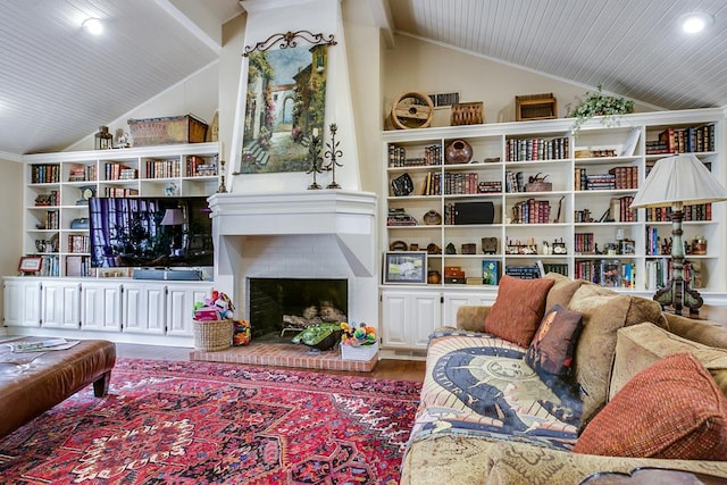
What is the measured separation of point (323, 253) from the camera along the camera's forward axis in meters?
3.99

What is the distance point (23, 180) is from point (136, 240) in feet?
7.12

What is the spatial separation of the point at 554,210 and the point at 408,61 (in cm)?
224

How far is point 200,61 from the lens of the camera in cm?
460

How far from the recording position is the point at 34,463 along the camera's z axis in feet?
6.40

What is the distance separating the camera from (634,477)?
0.61 metres

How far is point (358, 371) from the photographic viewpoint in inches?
136

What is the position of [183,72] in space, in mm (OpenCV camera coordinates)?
(-2162, -2046, 4633)

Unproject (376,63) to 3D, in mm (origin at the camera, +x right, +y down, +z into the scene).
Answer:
(131, -1797, 3863)

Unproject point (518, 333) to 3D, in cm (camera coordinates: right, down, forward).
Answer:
(96, 56, 239)

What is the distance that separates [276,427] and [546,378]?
5.08 ft

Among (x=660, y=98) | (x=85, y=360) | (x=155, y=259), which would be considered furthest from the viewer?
(x=155, y=259)

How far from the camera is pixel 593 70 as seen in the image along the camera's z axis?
11.4 feet

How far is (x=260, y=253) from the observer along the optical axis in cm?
411

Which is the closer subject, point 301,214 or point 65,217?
point 301,214

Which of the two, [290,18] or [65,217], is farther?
[65,217]

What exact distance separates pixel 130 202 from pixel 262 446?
335 centimetres

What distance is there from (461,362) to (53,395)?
2.29 meters

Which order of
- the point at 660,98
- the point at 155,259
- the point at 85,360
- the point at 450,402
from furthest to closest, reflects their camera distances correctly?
the point at 155,259 > the point at 660,98 > the point at 85,360 > the point at 450,402

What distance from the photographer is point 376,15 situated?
3697 millimetres

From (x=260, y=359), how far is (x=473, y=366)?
2305 millimetres

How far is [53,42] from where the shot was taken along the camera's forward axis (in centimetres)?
350

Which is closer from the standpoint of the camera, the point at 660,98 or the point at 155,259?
the point at 660,98
